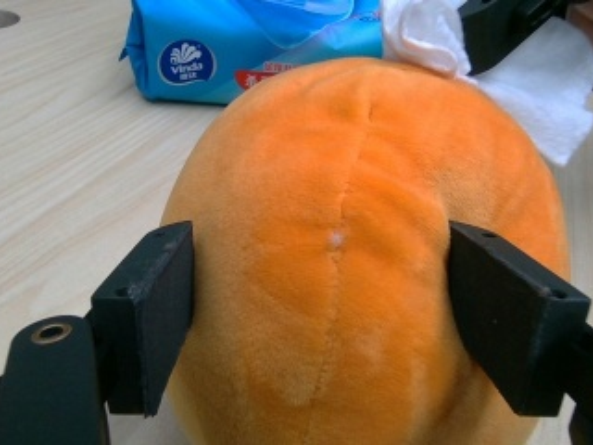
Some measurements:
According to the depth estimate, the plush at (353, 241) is 8.1 cm from the camera.
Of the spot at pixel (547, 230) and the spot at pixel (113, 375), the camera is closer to the spot at pixel (113, 375).
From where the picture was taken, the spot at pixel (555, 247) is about 9.9 cm away.
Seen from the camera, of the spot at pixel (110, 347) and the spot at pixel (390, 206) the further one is the spot at pixel (390, 206).
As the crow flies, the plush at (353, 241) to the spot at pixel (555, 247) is 5.5 cm.
